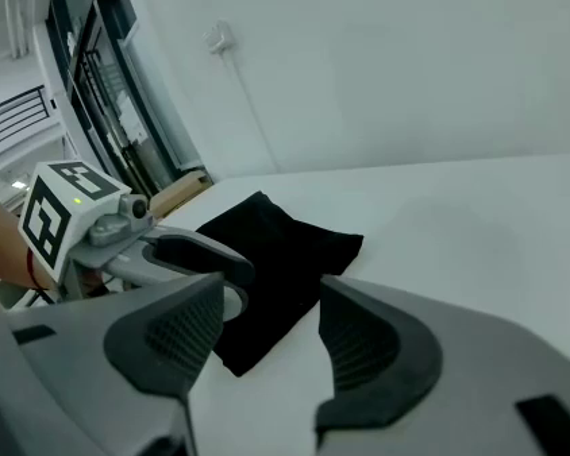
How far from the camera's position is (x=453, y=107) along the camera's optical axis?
1.151 ft

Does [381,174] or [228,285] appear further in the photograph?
[381,174]

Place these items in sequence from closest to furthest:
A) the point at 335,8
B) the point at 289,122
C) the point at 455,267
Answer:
the point at 455,267, the point at 335,8, the point at 289,122

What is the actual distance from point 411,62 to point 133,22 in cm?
207.0

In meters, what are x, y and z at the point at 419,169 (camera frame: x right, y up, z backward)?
(0.292, 0.113, -0.386)

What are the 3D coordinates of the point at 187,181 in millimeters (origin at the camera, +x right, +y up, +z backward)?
(-466, 207, -889)

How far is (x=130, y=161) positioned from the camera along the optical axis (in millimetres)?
1986

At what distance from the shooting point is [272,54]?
443 mm

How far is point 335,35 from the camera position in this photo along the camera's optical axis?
347mm

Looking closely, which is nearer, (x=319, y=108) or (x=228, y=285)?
(x=228, y=285)

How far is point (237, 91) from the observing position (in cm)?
57.4

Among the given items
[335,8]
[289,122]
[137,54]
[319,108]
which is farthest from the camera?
[137,54]

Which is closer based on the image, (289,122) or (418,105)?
(418,105)

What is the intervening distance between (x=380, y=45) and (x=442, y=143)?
289 mm

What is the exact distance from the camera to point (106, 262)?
0.383 ft

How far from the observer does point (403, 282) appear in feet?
0.751

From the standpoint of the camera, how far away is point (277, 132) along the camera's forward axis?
2.042 feet

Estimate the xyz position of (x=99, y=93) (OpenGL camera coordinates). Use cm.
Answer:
(-222.2, 145.5, -151.1)

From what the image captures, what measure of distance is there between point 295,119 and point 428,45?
0.411 m

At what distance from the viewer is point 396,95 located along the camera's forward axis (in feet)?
1.284

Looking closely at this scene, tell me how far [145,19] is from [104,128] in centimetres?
261.9

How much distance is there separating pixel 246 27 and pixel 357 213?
60.3cm

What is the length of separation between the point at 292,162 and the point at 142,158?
2150mm
